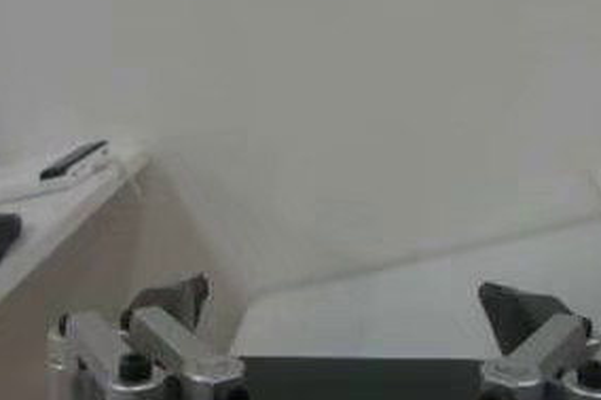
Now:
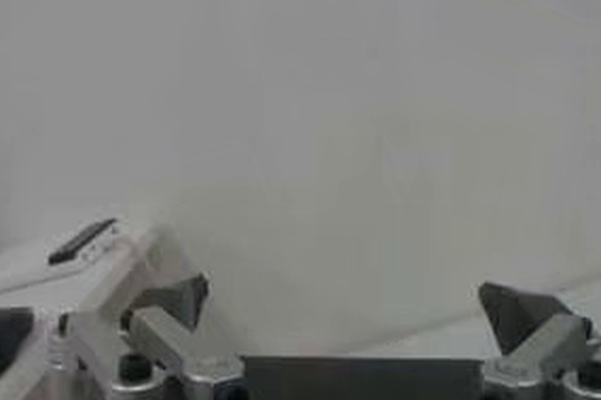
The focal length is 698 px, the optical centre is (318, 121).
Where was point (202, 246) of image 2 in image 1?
[187, 171]
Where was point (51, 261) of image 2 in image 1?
[43, 176]
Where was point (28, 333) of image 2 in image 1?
[16, 238]
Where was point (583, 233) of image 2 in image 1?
[553, 180]
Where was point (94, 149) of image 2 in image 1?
[89, 73]
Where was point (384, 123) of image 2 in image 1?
[368, 63]
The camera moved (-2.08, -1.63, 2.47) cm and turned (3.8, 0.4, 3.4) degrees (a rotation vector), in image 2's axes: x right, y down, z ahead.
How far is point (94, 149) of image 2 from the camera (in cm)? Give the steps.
Match in image 1: (89, 73)
Lens distortion: small
Without the rotation = (89, 73) rotated by (-3.8, -0.4, -3.4) degrees = (83, 133)
Shift in y = 133 − 149 = -16 px
Pixels from centre = 133 − 121 = 12 px
Depth = (focal length × move down − pixels from centre × move ahead) / shift = (698 × (-1.63) − 12 × 2.47) / (-16) = (-1137.74 − 29.64) / (-16) = -1167.38 / (-16) = 73.0 cm
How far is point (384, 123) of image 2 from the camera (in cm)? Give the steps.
Match in image 1: (368, 63)
Lens distortion: small
Without the rotation = (368, 63) rotated by (-3.8, -0.4, -3.4) degrees = (361, 107)
Shift in x = 361 − 384 = -23 px
Pixels from centre = 361 − 318 = 43 px
Depth = (focal length × move right − pixels from centre × move ahead) / shift = (698 × (-2.08) − 43 × 2.47) / (-23) = (-1451.84 − 106.21) / (-23) = -1558.05 / (-23) = 67.7 cm
